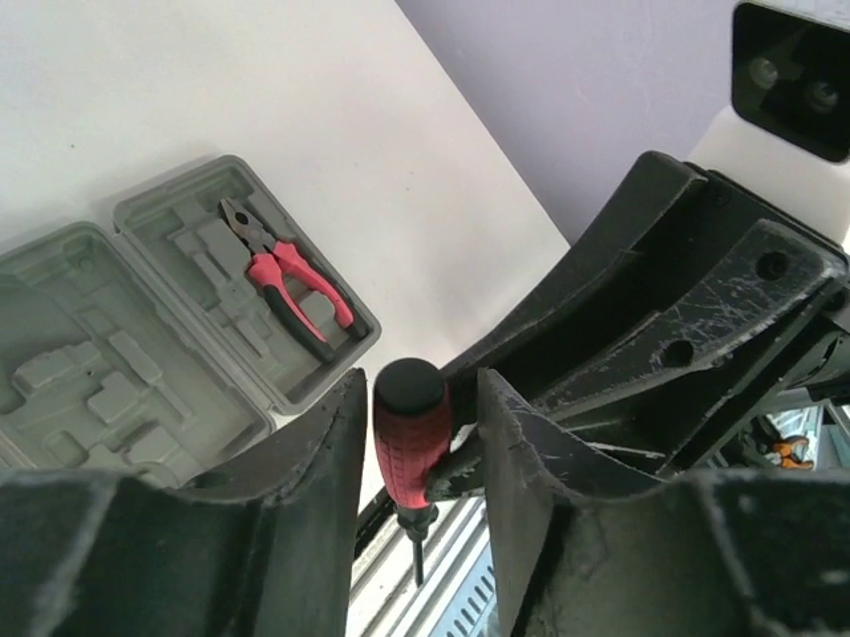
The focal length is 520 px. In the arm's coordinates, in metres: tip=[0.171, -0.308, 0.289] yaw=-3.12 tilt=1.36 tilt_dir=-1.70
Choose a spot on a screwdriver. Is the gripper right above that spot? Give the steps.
Screwdriver: at (412, 412)
Going straight down, the gripper lands at: (421, 383)
Error right in the image ≈ -0.011 m
Error up in the image ≈ -0.013 m
Image right, in the arm's axes = (cos(yaw), sin(yaw)) = (cos(-3.12), sin(-3.12)) = (-1.000, -0.022)
Image up, in the arm's axes = (-sin(yaw), cos(yaw)) = (0.022, -1.000)
Move = error right × image right + error up × image up = -0.011 × (-1.000, -0.022) + (-0.013) × (0.022, -1.000) = (0.011, 0.013) m
New position = tip + move = (0.171, -0.308) + (0.011, 0.013) = (0.182, -0.295) m
Length of the move = √(0.011² + 0.013²) = 0.017 m
Lined up (within 0.02 m)? 0.017 < 0.02, so yes
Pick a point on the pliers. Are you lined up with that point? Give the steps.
Pliers: at (275, 259)
Going straight down, the gripper lands at: (421, 383)
Error right in the image ≈ 0.026 m (measured in the arm's xy plane; from this camera angle, the point appears left of the landing spot)
Error up in the image ≈ 0.182 m
Image right, in the arm's axes = (cos(yaw), sin(yaw)) = (cos(-3.12), sin(-3.12)) = (-1.000, -0.022)
Image up, in the arm's axes = (-sin(yaw), cos(yaw)) = (0.022, -1.000)
Move = error right × image right + error up × image up = 0.026 × (-1.000, -0.022) + 0.182 × (0.022, -1.000) = (-0.022, -0.183) m
New position = tip + move = (0.171, -0.308) + (-0.022, -0.183) = (0.149, -0.491) m
Length of the move = √((-0.022)² + (-0.183)²) = 0.184 m
Lined up (within 0.02 m)? 0.184 ≥ 0.02, so no
